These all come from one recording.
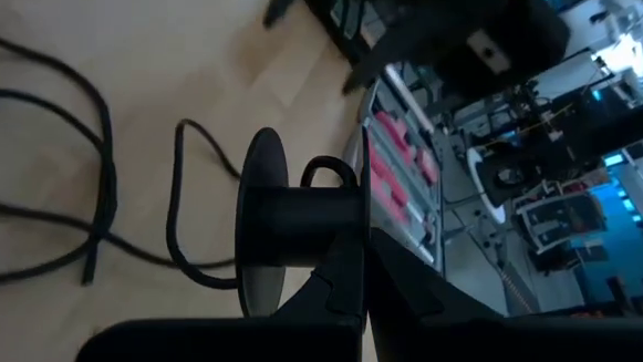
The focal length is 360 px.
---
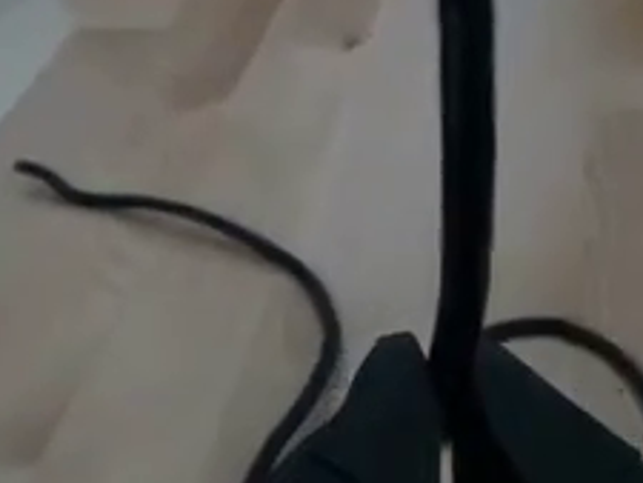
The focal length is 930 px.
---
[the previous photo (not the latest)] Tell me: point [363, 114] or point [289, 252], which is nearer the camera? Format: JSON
{"result": "point [289, 252]"}
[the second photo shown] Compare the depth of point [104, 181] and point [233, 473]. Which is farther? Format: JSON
{"result": "point [104, 181]"}
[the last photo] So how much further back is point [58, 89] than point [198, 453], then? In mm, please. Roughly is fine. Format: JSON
{"result_mm": 135}
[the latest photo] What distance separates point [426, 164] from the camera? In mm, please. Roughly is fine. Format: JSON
{"result_mm": 294}
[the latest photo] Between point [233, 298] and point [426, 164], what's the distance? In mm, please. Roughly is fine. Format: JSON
{"result_mm": 78}
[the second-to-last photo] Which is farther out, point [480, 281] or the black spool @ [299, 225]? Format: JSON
{"result": "point [480, 281]"}
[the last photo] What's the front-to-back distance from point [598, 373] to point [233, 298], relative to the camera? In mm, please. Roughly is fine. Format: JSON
{"result_mm": 36}
